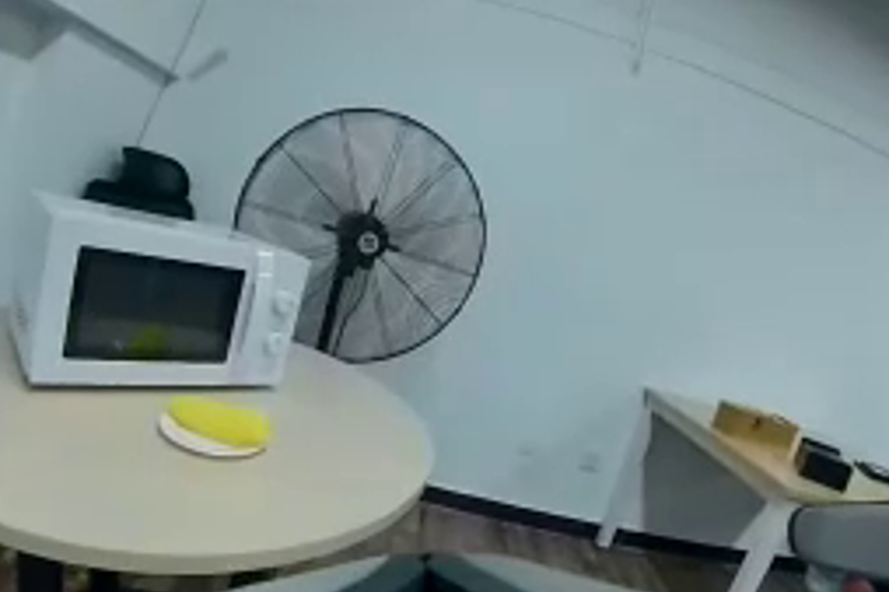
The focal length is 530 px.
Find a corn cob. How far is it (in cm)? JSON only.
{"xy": [215, 418], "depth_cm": 71.6}
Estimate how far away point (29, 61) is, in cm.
134.7
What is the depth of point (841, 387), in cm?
211.9
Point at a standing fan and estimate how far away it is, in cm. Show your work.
Position in the image: (390, 243)
Edges: (302, 119), (432, 339)
Size in the image = sqrt((432 - 302)^2 + (339 - 119)^2) = 256 px
Real size: about 80.0 cm
Depth = focal length * real size / size in the image = 530 * 80.0 / 256 = 165.6 cm
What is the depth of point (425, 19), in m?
2.015
